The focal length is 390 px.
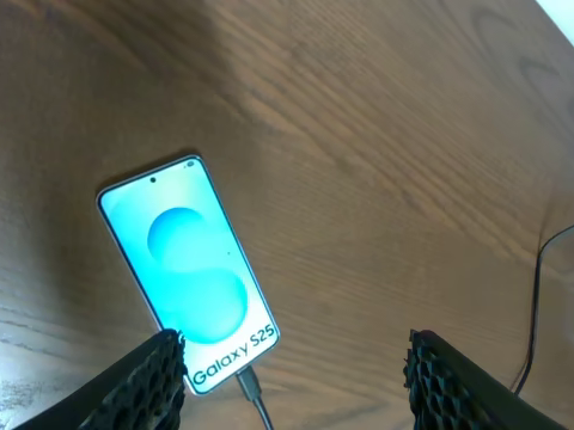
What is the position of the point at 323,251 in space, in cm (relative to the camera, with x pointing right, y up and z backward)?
(3.0, -3.0, -31.6)

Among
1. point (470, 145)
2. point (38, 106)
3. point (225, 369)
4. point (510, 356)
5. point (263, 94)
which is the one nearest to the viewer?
point (38, 106)

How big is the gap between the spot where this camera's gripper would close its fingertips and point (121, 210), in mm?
171

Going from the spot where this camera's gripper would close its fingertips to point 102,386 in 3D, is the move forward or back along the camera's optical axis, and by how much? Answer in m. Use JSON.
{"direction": "back", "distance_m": 0.030}

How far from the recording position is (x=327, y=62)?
0.323 meters

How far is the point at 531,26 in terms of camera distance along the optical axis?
507 mm

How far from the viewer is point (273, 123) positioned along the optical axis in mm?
295

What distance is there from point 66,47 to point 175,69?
0.063 meters

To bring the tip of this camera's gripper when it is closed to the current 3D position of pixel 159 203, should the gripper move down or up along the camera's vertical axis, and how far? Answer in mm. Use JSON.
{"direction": "up", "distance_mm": 41}

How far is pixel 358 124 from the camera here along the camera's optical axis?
0.340 metres

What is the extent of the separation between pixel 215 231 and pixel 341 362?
159mm

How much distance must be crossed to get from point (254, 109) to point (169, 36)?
0.073 m

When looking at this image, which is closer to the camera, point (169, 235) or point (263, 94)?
point (169, 235)

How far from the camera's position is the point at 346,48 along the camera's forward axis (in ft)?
1.099

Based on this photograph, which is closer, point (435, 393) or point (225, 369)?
point (435, 393)

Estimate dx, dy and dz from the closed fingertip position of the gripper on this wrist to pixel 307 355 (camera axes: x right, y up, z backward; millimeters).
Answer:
(16, -77, -210)

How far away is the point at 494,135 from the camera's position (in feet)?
1.481

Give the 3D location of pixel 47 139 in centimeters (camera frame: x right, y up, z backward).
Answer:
(-13.4, 4.3, -21.8)

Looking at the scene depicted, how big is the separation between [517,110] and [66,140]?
0.497 m

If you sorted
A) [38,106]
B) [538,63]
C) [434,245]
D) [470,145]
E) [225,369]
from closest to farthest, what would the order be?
[38,106] < [225,369] < [434,245] < [470,145] < [538,63]

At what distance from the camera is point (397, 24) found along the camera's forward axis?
0.370 m

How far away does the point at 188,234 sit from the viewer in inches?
9.75

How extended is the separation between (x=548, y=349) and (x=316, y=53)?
0.483 metres

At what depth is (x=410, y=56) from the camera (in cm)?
37.8

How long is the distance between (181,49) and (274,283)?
176mm

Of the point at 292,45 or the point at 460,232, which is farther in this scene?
the point at 460,232

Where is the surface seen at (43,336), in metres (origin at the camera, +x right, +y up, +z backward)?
(-0.134, -0.067, -0.214)
